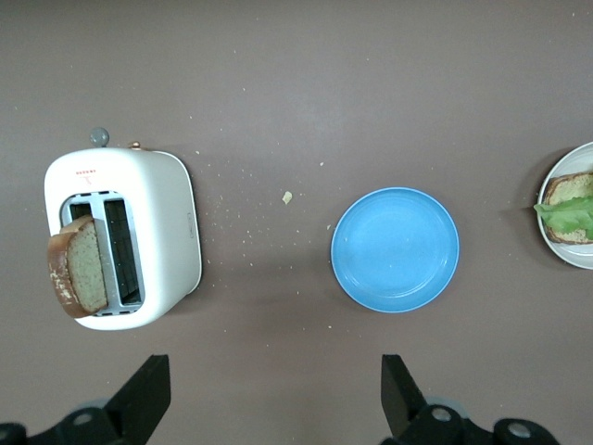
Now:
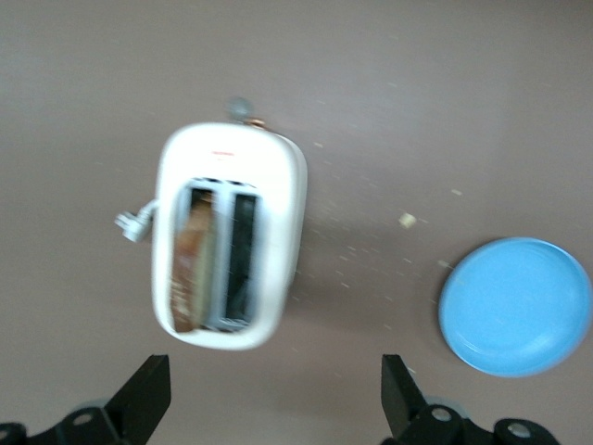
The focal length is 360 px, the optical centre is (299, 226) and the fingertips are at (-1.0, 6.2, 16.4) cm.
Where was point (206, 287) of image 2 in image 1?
[94, 278]
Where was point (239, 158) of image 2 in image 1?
[100, 173]
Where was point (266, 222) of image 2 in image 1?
[132, 217]
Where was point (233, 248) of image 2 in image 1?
[116, 244]
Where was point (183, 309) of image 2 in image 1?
[69, 294]
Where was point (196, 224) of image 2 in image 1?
[69, 229]
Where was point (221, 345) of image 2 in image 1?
[124, 325]
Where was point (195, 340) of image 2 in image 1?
[99, 325]
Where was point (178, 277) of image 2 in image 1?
[56, 269]
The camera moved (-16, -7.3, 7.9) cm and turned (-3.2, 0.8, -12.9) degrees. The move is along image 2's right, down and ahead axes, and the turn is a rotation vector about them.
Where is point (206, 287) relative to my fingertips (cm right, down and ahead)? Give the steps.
Same point in image 1: (94, 278)
Lens distortion: small
Without the rotation = (94, 278) rotated by (3.2, -0.8, 12.9) degrees = (84, 210)
Shift in x = 84 - 206 = -122 px
Pixels from centre = 84 - 299 = -215 px
Depth = (focal length * move right - pixels from centre * move ahead) / shift = (360 * (-16) - (-215) * 7.9) / (-122) = (-5760 - (-1698.5)) / (-122) = -4061.5 / (-122) = 33.3 cm
Right of the camera = (x - centre x) * depth / focal length = (206 - 299) * 33.3 / 360 = -8.6 cm
Down from the camera = (y - centre y) * depth / focal length = (287 - 226) * 33.3 / 360 = 5.6 cm
Offset = (right, down, depth) - fingertips = (-8.6, 5.6, 33.3) - (-1.0, 6.2, 16.4) = (-7.6, -0.6, 16.9) cm
Between the fingers? no
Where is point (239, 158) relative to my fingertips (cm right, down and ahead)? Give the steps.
Same point in image 1: (100, 173)
Lens distortion: small
Without the rotation = (100, 173) rotated by (3.2, -0.8, 12.9) degrees = (110, 107)
Shift in x = 110 - 239 = -129 px
Pixels from centre = 110 - 299 = -189 px
Depth = (focal length * move right - pixels from centre * move ahead) / shift = (360 * (-16) - (-189) * 7.9) / (-129) = (-5760 - (-1493.1)) / (-129) = -4266.9 / (-129) = 33.1 cm
Right of the camera = (x - centre x) * depth / focal length = (239 - 299) * 33.1 / 360 = -5.5 cm
Down from the camera = (y - centre y) * depth / focal length = (158 - 226) * 33.1 / 360 = -6.3 cm
Offset = (right, down, depth) - fingertips = (-5.5, -6.3, 33.1) - (-1.0, 6.2, 16.4) = (-4.5, -12.5, 16.7) cm
Between the fingers? no
